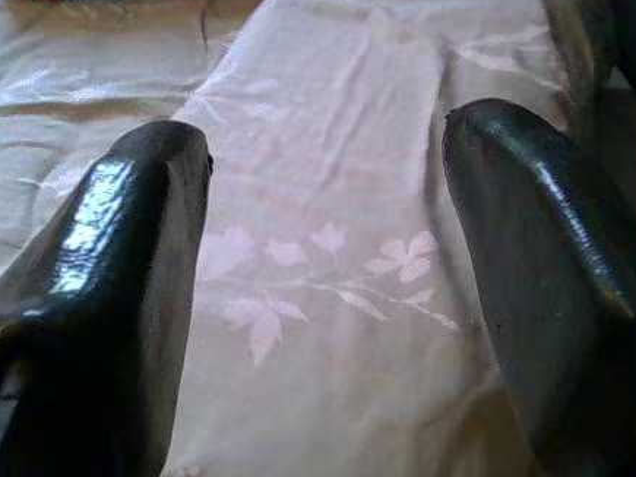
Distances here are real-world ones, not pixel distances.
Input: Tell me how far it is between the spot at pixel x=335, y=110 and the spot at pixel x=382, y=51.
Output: Best guess: 3 inches.
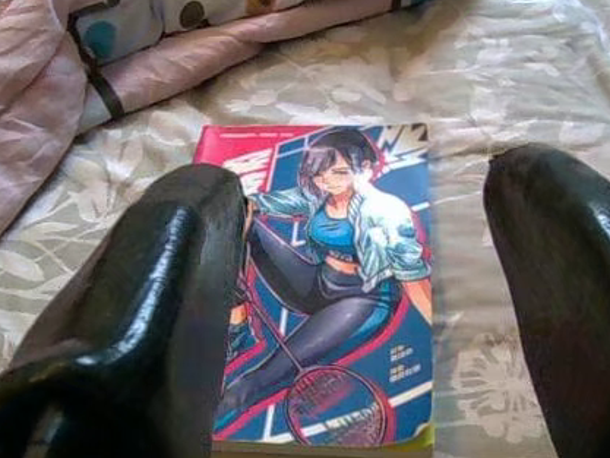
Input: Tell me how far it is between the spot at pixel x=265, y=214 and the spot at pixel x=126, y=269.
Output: Best guess: 11 inches.
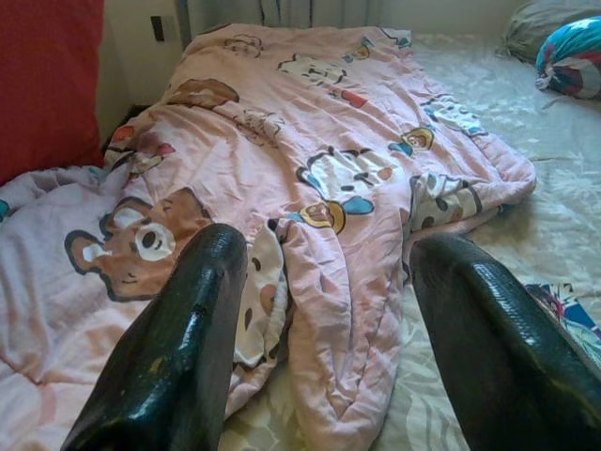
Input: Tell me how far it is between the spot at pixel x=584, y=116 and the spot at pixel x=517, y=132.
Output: Best guess: 8 inches.
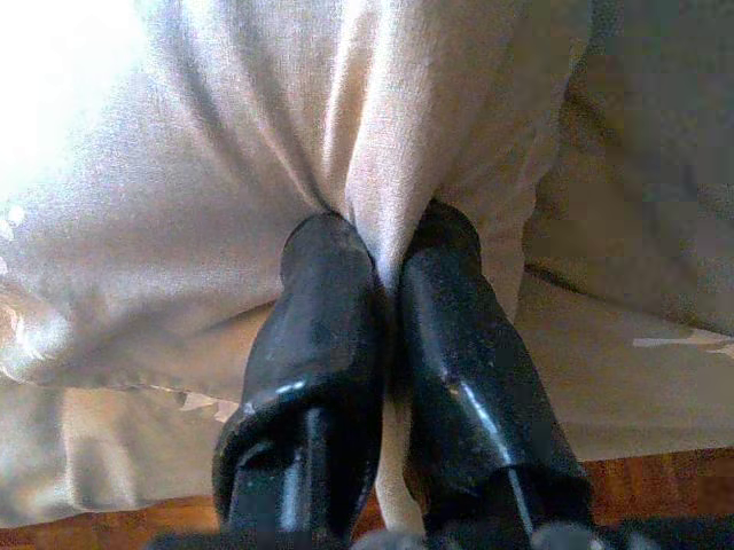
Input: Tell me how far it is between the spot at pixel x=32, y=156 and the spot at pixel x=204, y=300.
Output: Best guess: 2 inches.
